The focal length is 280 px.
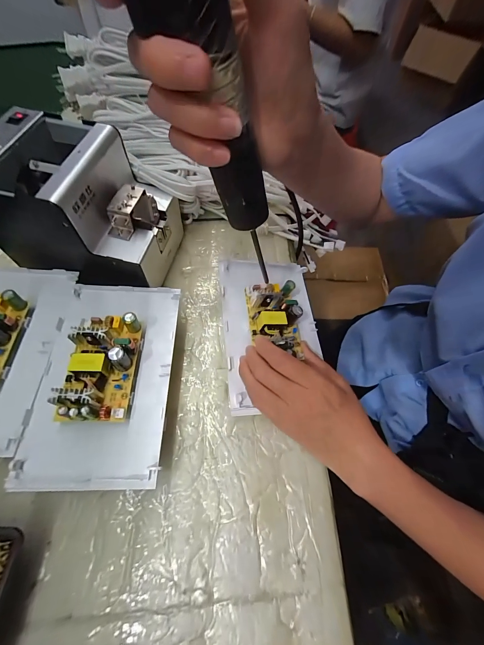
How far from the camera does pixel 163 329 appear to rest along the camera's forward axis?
0.987 ft

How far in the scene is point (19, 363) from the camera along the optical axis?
10.71 inches

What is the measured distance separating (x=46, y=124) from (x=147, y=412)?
0.333m

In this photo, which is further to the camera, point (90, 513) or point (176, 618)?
point (90, 513)

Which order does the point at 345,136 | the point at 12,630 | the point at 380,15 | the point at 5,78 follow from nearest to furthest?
the point at 12,630, the point at 380,15, the point at 5,78, the point at 345,136

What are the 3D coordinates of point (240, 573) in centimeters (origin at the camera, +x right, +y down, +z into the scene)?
(-0.1, 21.6, 23.8)

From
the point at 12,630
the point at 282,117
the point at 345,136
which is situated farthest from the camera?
the point at 345,136

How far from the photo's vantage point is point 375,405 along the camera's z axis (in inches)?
18.98

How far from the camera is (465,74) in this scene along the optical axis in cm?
163.1

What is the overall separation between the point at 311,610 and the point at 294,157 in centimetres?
36.7

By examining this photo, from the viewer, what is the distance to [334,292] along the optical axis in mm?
965

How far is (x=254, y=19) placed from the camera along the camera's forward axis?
14.1 cm

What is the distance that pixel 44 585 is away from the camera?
0.760ft

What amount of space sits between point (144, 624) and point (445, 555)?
0.268 m

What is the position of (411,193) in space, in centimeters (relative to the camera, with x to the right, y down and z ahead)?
(18.7, -14.3, 30.7)

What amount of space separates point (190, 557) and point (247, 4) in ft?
1.242

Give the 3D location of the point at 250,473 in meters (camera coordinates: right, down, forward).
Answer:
(0.008, 0.149, 0.275)

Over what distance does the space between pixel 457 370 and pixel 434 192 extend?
0.180m

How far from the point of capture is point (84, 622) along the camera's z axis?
221 millimetres

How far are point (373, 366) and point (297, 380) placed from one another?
0.251 meters

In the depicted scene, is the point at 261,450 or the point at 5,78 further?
the point at 5,78

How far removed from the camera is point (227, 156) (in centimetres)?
16.6
